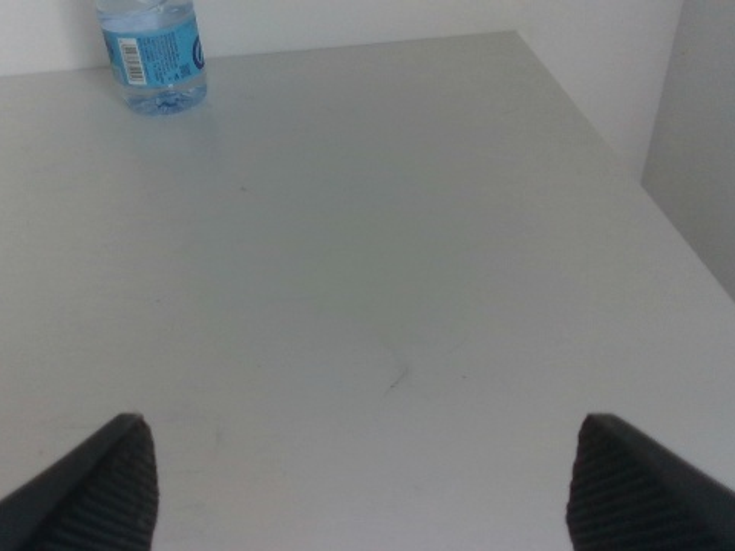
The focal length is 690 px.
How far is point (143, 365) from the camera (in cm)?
31.4
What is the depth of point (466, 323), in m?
0.320
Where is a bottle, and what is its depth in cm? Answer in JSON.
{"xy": [147, 25], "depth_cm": 48.5}
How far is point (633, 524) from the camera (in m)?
0.097
